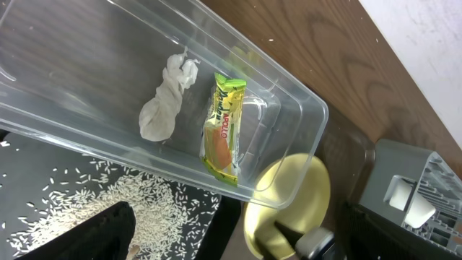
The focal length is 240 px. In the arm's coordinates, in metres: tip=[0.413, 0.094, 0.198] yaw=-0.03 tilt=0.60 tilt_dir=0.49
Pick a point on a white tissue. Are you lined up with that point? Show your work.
White tissue: pixel (161, 108)
Spot straight below the gripper: (145, 137)
Error right in the picture ≈ 0.017 m
Error up in the picture ≈ 0.030 m
Picture right, in the arm's axes = (cos(yaw), sin(yaw)) = (cos(-0.03), sin(-0.03)) = (1.000, -0.030)
Picture up, in the arm's axes = (-sin(yaw), cos(yaw)) = (0.030, 1.000)
Move = error right * picture right + error up * picture up = 0.017 * (1.000, -0.030) + 0.030 * (0.030, 1.000) = (0.018, 0.029) m
Goal = tip + move = (0.413, 0.094) + (0.018, 0.029) = (0.431, 0.123) m
Length of the move = sqrt(0.018^2 + 0.029^2) = 0.034 m
Lined up (within 0.02 m)? 0.034 >= 0.02, so no
